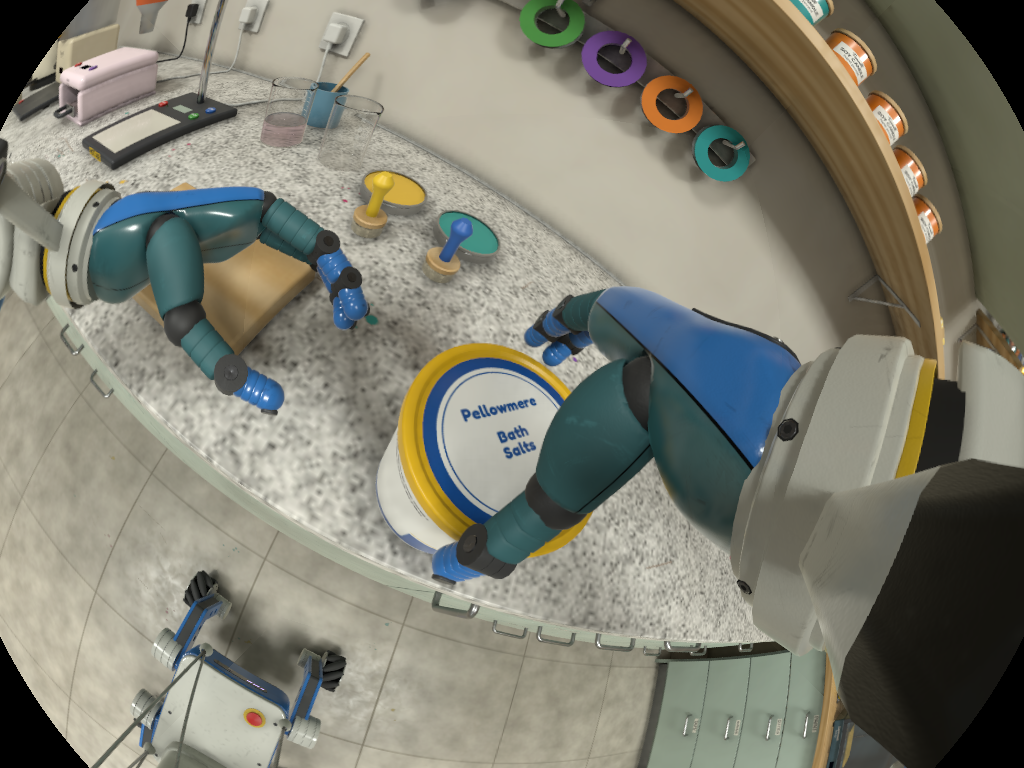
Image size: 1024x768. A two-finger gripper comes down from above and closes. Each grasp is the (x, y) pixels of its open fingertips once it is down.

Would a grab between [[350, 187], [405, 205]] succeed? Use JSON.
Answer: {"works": true}

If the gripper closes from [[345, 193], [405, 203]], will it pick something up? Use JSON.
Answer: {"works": true}

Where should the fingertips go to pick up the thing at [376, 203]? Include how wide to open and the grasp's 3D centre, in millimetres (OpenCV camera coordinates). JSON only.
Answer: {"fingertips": [[357, 193], [395, 204]], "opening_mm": 44, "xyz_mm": [-143, -195, 308]}

